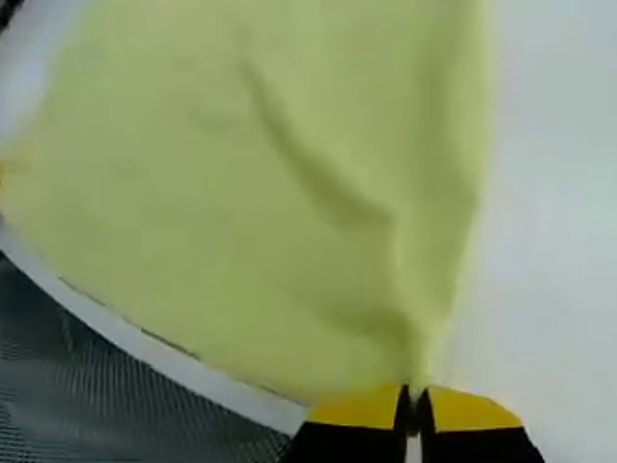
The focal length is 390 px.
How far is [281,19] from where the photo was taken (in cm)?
20.3

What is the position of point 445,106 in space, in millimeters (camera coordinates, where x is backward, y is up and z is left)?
(-153, 53, -57)

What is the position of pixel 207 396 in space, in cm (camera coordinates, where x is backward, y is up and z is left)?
(-16.9, -7.6, 5.1)

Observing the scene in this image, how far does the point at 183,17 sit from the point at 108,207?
0.449ft

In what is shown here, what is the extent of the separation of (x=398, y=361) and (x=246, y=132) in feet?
0.420

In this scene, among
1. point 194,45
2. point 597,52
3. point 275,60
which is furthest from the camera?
point 194,45

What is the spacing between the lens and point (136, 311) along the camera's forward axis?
0.192 meters

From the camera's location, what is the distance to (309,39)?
192 millimetres

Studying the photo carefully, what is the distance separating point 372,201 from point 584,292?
0.094 metres

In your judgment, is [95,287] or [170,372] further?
[95,287]

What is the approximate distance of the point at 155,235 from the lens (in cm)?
19.7

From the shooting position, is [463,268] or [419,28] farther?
[419,28]

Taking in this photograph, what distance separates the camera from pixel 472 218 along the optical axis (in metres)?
0.143

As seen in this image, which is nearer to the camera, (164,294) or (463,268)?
(463,268)

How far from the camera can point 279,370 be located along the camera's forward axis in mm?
157

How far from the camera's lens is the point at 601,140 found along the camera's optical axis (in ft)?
0.432

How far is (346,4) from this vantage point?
0.625ft

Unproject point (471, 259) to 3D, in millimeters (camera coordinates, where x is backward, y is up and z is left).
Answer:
(-142, -11, -63)

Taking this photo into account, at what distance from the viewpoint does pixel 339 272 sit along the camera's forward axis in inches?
6.15

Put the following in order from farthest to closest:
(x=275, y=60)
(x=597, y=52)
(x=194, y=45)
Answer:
(x=194, y=45) > (x=275, y=60) > (x=597, y=52)

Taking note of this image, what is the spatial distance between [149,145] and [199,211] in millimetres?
61

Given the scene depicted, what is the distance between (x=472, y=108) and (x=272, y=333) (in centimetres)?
12.9

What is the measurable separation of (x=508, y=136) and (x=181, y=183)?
16.1 centimetres
